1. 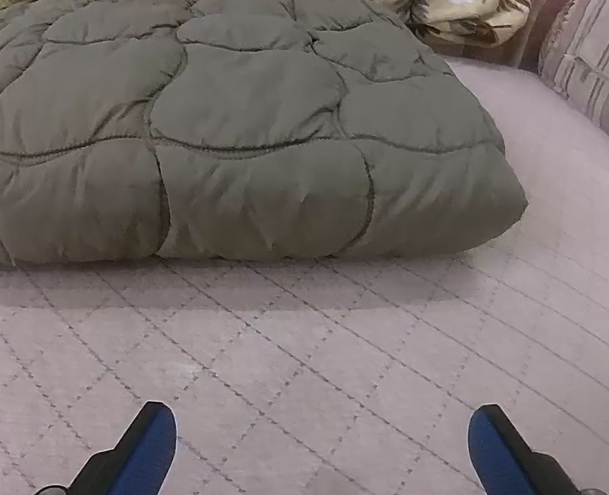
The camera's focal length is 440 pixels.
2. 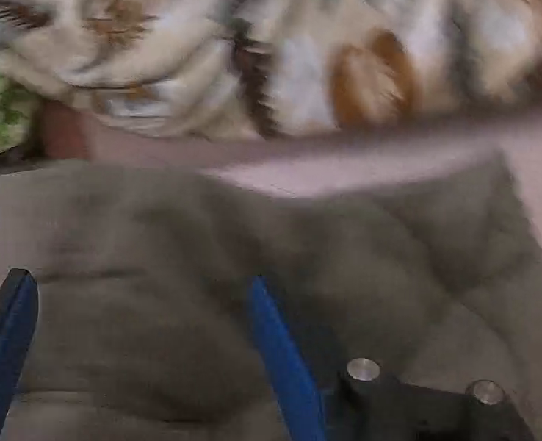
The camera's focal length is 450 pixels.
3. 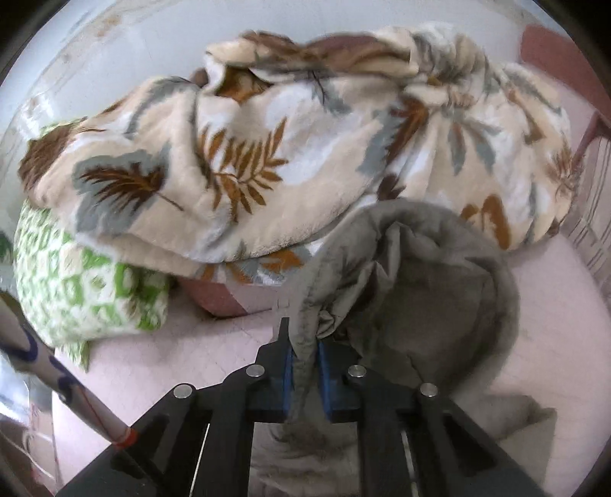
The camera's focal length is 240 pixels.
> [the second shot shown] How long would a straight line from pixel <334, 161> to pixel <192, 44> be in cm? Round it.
About 22 cm.
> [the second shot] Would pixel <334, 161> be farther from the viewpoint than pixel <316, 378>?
Yep.
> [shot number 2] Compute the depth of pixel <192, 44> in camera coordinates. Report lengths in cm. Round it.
About 51 cm.
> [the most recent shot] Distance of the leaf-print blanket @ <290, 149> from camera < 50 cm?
Yep.
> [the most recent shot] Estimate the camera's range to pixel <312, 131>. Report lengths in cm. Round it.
About 23 cm.
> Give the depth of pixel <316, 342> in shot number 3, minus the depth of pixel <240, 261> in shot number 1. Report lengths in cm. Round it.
-16 cm.
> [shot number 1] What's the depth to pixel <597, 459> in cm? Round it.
About 18 cm.
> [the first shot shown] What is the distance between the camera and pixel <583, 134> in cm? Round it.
About 54 cm.
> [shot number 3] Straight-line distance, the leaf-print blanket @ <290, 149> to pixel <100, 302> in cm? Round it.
About 27 cm.
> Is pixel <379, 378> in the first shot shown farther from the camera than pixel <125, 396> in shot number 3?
Nope.
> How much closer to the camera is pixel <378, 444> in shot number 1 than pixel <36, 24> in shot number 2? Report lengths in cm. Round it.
29 cm.
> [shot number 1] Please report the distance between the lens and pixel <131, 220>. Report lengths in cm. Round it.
About 20 cm.
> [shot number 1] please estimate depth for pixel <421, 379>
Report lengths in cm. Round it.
About 21 cm.
